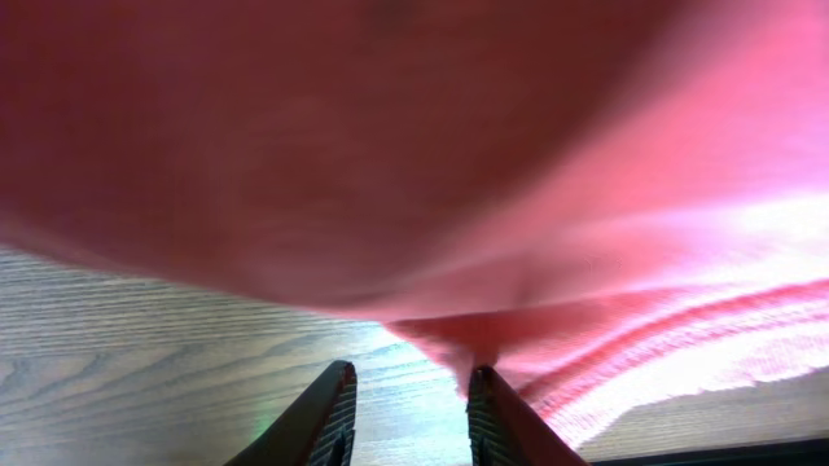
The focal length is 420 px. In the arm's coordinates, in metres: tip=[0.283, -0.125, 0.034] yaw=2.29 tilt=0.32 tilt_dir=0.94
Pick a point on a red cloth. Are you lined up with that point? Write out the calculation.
Red cloth: at (516, 179)
Going straight down, the gripper lands at: (403, 243)
Offset right in the image ≈ 0.030 m
Offset up in the image ≈ 0.021 m
Image right, in the arm's axes = (cos(yaw), sin(yaw)) = (cos(2.29), sin(2.29)) = (-0.659, 0.752)
Image up, in the arm's axes = (-sin(yaw), cos(yaw)) = (-0.752, -0.659)
Move = offset right · image right + offset up · image up = 0.030 · (-0.659, 0.752) + 0.021 · (-0.752, -0.659) = (-0.036, 0.009) m
Goal = tip + move = (0.283, -0.125) + (-0.036, 0.009) = (0.247, -0.116) m
Length of the move = √((-0.036)² + 0.009²) = 0.037 m
Lined up (within 0.02 m)? 0.037 ≥ 0.02, so no
